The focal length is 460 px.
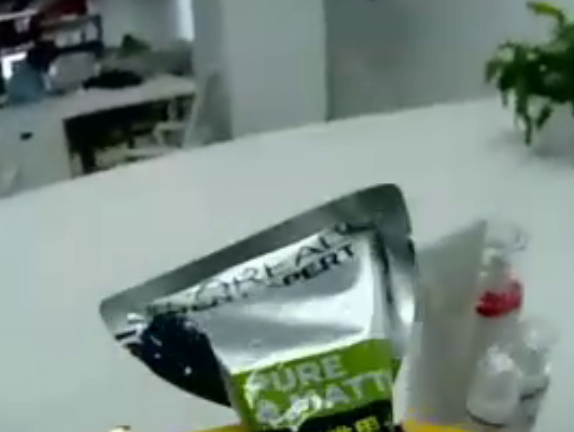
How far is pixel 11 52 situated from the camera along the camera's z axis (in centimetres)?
421.0

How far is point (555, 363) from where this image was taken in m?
0.363

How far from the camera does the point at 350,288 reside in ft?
0.368

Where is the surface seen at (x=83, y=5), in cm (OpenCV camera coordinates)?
(-252.4, -252.7, 476.5)

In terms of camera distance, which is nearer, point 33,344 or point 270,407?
point 270,407

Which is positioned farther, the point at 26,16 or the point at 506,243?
the point at 26,16

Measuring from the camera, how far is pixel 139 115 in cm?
305.6

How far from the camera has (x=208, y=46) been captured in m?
3.014

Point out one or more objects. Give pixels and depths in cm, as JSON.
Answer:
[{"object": "silver sachet", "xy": [285, 316], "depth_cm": 11.0}, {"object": "potted plant", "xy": [564, 70], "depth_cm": 80.7}]

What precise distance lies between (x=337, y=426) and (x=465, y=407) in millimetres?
218

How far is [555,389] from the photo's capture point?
0.334 meters

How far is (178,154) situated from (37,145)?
1.369 m

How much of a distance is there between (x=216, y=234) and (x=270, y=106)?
2.499 meters

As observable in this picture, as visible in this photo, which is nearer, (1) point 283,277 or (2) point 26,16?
(1) point 283,277

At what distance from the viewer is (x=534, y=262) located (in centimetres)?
53.1

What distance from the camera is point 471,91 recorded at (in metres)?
2.766

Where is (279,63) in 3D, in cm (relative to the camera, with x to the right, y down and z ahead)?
(-6.2, -102.6, 298.5)

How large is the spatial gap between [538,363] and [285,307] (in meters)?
0.207
